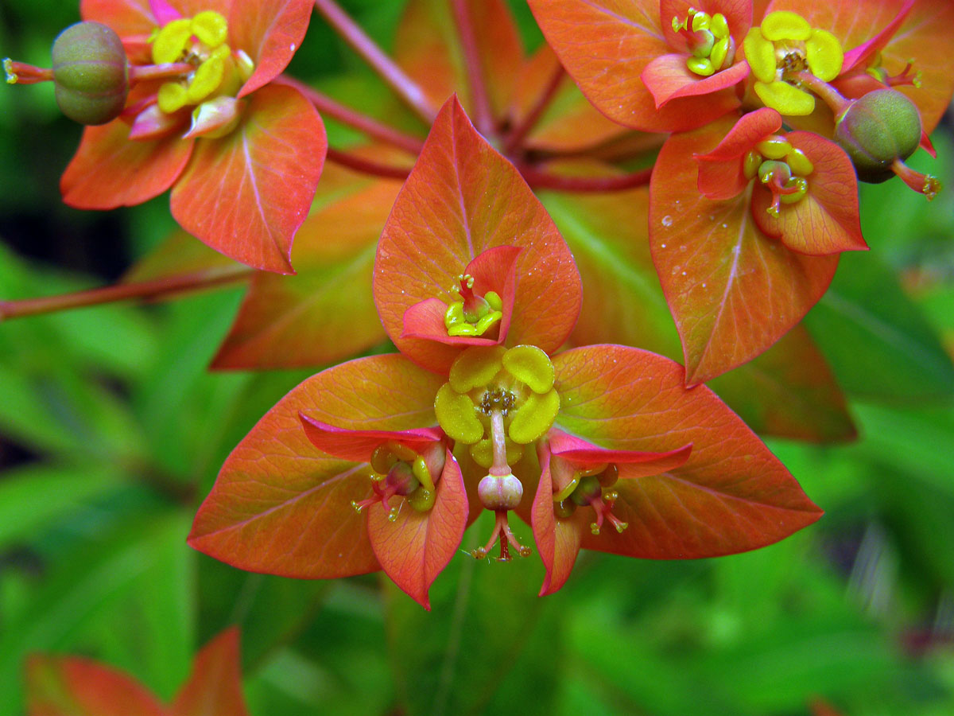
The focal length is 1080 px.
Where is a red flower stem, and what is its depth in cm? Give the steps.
Pixel: (354, 118)
Endpoints: (275, 78), (420, 151)
Apparent size = sqrt((420 - 275)**2 + (151 - 78)**2) = 162 px
Real size ~ 1.0 cm
Depth = focal length * real size / apparent size = 1080 * 1.0 / 162 = 6.7 cm
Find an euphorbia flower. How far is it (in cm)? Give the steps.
Pixel: (490, 418)
Endpoints: (271, 414), (781, 466)
Apparent size = sqrt((781 - 271)**2 + (466 - 414)**2) = 513 px
Real size ~ 2.4 cm
Depth = focal length * real size / apparent size = 1080 * 2.4 / 513 = 5.1 cm
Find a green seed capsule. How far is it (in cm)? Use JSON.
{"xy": [90, 72], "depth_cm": 5.3}
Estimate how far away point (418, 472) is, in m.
0.049
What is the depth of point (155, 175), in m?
0.058
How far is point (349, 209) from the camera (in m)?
0.069
